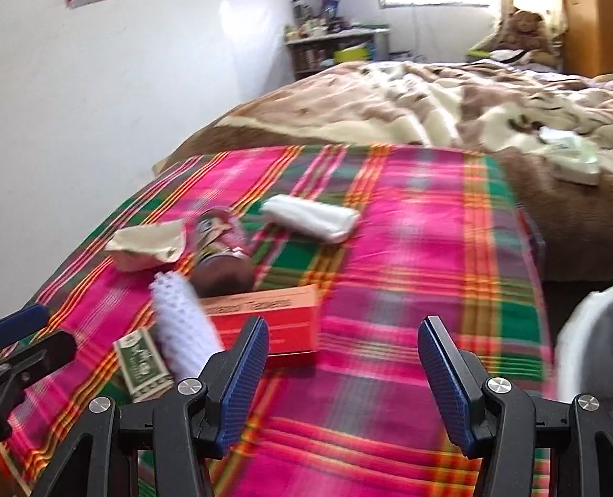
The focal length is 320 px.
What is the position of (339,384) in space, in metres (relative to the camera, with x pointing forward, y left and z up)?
(0.184, -0.019, -0.083)

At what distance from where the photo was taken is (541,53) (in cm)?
151.5

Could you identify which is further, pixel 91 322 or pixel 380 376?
pixel 91 322

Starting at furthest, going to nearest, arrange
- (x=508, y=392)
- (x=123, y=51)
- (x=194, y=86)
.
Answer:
(x=194, y=86), (x=123, y=51), (x=508, y=392)

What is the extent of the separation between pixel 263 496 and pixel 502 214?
0.311 metres

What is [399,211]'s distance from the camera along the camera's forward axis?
0.309 metres

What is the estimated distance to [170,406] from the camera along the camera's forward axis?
7.0 centimetres

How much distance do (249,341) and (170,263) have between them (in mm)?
256

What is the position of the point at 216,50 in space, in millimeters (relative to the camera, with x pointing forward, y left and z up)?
(1549, 544, 1123)

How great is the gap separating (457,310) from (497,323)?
0.100 ft

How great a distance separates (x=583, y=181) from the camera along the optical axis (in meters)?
0.386

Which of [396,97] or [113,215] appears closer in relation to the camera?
[113,215]

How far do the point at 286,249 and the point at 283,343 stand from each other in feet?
0.394

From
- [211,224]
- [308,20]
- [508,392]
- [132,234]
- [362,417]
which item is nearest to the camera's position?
[508,392]

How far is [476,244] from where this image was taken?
0.821 feet

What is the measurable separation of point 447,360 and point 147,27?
5.556 ft

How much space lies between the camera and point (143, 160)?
131.5cm

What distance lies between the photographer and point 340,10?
6.972 ft

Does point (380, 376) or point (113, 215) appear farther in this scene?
point (113, 215)

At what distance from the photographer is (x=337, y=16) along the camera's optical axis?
2.154 metres

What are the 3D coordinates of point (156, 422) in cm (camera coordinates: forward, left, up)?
(6.4, 3.7, -4.2)

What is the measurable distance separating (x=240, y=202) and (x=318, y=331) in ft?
0.754

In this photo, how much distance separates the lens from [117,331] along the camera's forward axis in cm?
25.9
